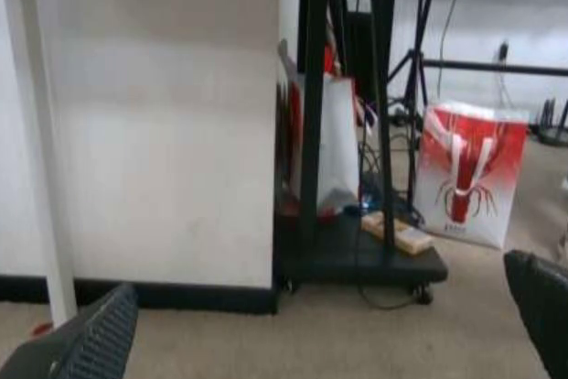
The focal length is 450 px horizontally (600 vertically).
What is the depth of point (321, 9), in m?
0.93
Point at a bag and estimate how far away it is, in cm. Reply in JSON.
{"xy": [471, 144], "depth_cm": 131.5}
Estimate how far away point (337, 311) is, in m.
1.02
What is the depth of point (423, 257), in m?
1.09
